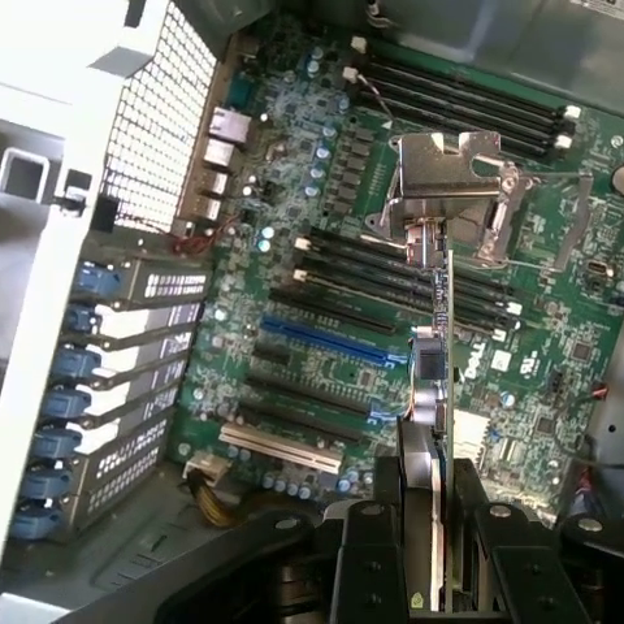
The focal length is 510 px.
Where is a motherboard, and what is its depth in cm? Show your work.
Position in the image: (295, 393)
Opposite edges: (218, 235), (612, 348)
Size in pixels = √((612 − 218)² + (348 − 235)²) = 410 px
Actual size ≈ 28.6 cm
Distance from the camera = focal length × actual size ÷ size in pixels = 510 × 28.6 ÷ 410 = 35.6 cm
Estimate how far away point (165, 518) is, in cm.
30.6
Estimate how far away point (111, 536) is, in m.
0.275
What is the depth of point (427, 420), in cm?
14.9
